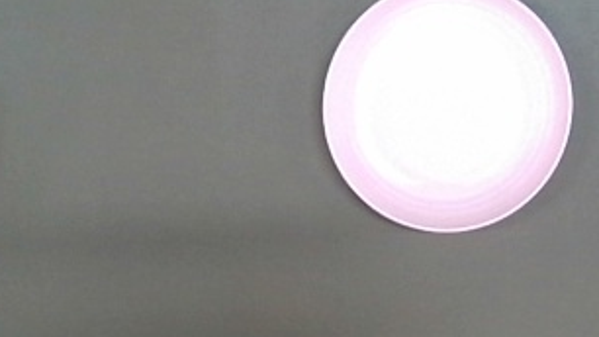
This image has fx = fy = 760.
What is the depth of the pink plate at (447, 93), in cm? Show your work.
Actual span ≈ 19.9 cm
Edge pixels: (323, 106), (572, 106)
Span in the image = 572 − 323 = 249 px
Distance = focal length × actual span ÷ span in the image = 760 × 19.9 ÷ 249 = 60.7 cm
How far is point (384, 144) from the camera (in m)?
0.618
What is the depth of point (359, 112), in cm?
61.0
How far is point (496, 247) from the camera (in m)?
0.646
